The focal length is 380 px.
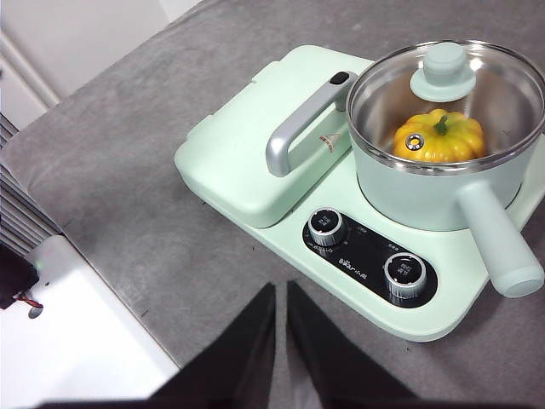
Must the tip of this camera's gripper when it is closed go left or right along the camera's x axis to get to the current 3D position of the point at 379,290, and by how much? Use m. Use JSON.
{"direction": "right", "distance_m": 0.085}

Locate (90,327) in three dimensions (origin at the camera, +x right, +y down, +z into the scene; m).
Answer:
(-0.219, 0.145, 0.449)

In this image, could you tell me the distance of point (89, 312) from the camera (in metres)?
0.462

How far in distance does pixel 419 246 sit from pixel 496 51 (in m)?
0.180

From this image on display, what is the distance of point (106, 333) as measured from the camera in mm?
439

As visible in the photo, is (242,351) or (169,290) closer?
(242,351)

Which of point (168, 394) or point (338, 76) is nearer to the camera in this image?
point (168, 394)

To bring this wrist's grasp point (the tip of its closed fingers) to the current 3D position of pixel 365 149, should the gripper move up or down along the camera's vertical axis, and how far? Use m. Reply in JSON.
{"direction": "up", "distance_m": 0.075}

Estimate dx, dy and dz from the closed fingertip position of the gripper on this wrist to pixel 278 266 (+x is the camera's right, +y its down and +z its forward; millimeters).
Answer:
(-2, 42, 311)

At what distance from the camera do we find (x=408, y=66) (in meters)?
0.365

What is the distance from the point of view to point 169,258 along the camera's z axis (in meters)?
0.481

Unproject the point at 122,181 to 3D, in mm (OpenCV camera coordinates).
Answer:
(-243, -34, 595)

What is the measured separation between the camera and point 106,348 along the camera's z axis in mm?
427

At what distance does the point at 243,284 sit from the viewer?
0.432 meters

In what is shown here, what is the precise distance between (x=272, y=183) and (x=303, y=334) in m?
0.308

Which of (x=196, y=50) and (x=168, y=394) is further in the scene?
(x=196, y=50)

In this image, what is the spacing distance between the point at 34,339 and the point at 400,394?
51.5 centimetres

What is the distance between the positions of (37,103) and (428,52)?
146.9cm

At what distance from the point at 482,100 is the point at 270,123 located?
0.216m

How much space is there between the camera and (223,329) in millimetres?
406

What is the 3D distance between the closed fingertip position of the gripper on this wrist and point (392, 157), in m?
0.210

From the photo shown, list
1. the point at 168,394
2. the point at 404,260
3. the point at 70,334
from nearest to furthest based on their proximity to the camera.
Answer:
the point at 168,394, the point at 404,260, the point at 70,334

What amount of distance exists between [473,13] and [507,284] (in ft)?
1.768

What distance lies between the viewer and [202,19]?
2.820 ft

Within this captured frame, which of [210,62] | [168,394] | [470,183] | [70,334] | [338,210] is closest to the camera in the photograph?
[168,394]

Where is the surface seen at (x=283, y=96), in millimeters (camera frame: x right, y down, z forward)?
(6, -130, 469)

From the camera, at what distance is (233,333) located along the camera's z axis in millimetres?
88
